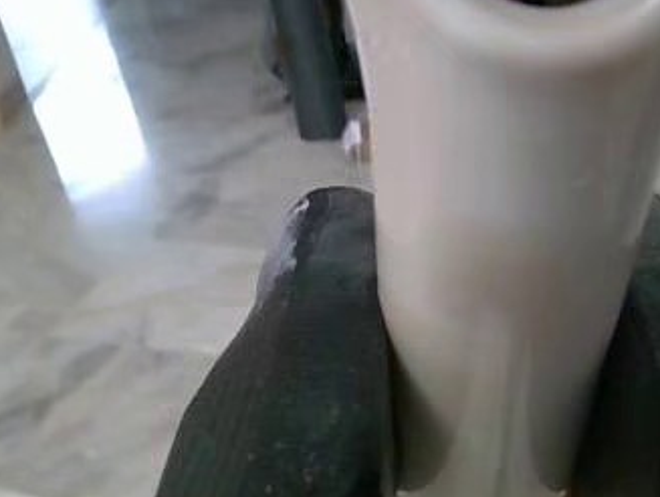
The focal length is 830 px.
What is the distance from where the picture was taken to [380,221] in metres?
0.066

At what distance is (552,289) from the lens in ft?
0.199

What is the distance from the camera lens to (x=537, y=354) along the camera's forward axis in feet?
0.217

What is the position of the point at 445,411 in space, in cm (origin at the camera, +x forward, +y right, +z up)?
(7.3, 1.0, -1.4)

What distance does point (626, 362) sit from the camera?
0.066 meters

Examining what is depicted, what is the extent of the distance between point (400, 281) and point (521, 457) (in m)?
0.024

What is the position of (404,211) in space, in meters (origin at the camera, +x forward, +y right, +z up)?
(0.062, 0.006, 0.003)

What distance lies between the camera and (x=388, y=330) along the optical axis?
2.77 inches

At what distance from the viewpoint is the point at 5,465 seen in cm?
121.3

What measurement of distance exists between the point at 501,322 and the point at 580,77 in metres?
0.020

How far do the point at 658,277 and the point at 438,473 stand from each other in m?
0.029

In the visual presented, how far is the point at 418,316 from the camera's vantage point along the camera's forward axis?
6.6cm

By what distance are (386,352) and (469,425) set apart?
1.1 cm

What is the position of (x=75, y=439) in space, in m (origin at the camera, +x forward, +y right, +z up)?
(1.226, -0.354, -0.265)

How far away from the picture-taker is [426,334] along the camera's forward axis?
0.067 metres

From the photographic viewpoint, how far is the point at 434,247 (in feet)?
0.200
